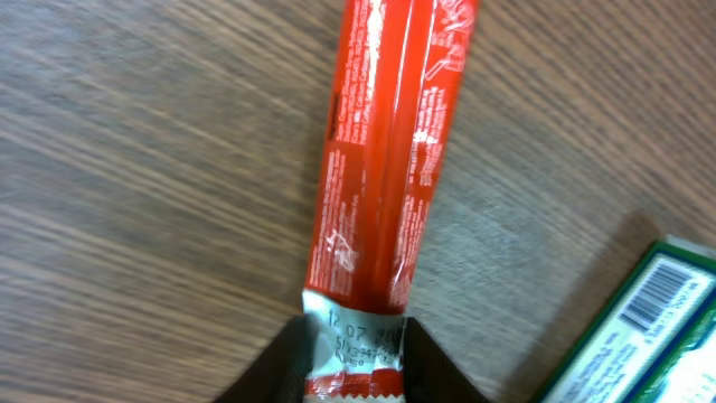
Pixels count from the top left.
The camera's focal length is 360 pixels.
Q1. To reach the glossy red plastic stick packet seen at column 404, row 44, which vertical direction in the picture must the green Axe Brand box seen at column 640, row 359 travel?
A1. Up

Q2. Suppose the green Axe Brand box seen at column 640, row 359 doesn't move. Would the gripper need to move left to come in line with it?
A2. No

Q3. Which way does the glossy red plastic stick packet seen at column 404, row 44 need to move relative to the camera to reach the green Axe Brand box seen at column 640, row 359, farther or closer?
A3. Farther

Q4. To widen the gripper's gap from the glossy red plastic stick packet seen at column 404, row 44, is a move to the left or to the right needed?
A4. Left

